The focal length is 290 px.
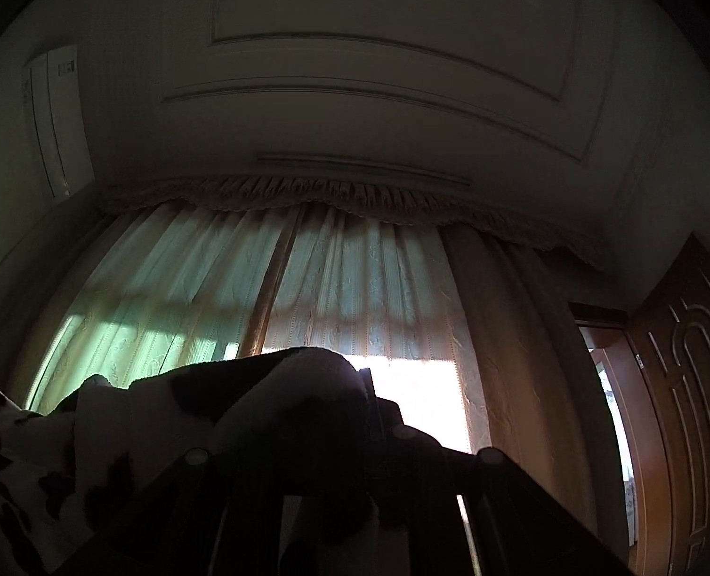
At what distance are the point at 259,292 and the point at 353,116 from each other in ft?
3.148

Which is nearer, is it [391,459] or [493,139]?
[391,459]

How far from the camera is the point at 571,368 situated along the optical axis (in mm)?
752

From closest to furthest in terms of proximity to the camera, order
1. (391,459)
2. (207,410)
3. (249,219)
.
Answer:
(391,459)
(207,410)
(249,219)

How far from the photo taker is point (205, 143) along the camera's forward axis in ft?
4.094

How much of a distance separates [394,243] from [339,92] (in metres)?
0.781

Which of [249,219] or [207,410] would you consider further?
[249,219]

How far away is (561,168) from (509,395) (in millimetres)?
1434

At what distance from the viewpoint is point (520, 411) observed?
0.679m

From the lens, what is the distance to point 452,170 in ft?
4.607

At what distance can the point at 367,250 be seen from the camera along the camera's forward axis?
108.7 cm

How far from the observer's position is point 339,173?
138.7 cm

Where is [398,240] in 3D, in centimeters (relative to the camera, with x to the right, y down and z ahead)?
(18.0, -19.8, 117.4)

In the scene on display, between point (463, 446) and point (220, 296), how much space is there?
0.852 m

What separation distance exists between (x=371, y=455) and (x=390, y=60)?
4.869 ft

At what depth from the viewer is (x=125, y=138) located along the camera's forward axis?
1109 millimetres

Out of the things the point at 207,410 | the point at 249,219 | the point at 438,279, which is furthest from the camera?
the point at 249,219

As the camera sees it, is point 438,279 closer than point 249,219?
Yes

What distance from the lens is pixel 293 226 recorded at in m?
1.135

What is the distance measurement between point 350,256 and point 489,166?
38.59 inches

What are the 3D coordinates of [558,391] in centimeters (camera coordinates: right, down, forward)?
(64.4, 31.4, 69.8)

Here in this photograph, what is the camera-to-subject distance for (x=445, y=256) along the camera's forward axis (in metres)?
1.083

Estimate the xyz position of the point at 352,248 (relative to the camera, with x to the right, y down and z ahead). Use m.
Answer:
(-0.008, -0.154, 1.116)
